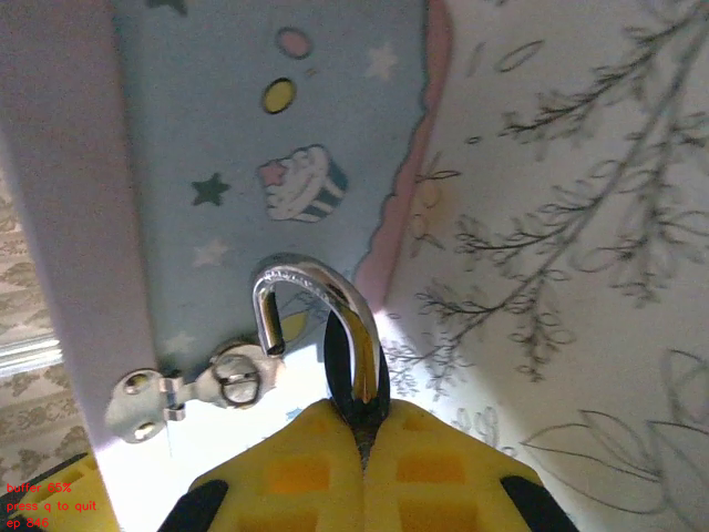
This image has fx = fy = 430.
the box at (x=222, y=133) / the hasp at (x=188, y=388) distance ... 6.0cm
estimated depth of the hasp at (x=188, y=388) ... 9.9cm
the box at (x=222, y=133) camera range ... 7.0cm
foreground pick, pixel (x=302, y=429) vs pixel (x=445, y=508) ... Pixel (x=445, y=508)
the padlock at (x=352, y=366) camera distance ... 8.7cm
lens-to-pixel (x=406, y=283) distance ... 11.2cm
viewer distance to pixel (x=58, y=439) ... 72.7cm
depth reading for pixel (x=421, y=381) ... 11.4cm
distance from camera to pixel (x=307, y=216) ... 8.9cm
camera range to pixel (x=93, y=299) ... 7.3cm
